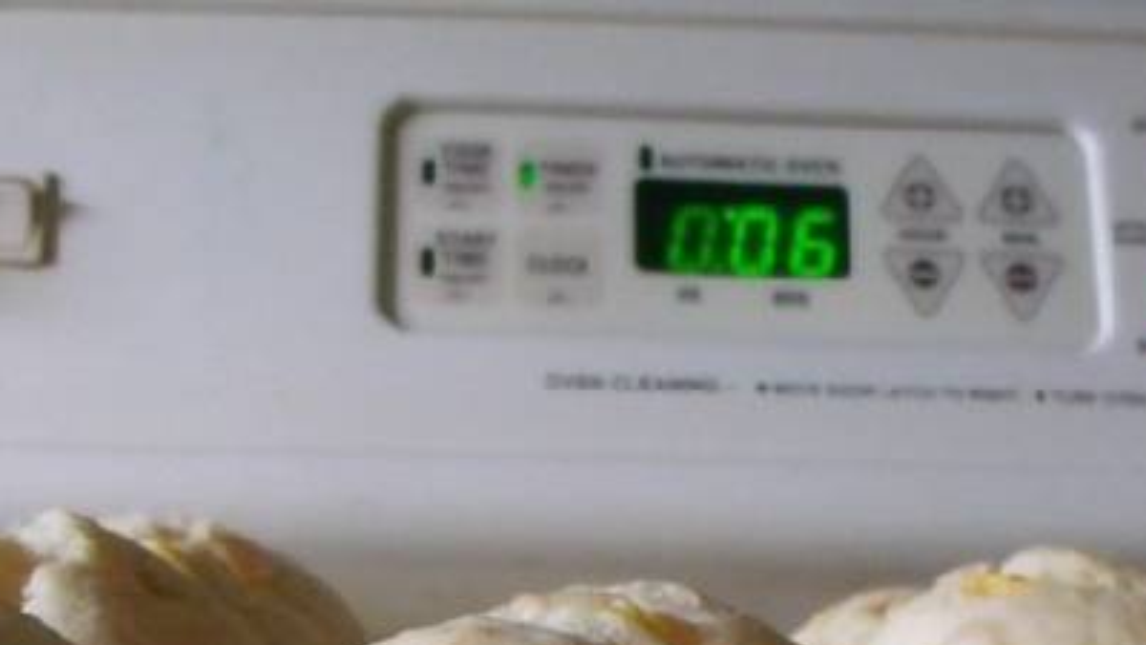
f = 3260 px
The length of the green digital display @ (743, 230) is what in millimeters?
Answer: 46 millimetres
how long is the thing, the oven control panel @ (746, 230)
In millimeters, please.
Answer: 151 millimetres
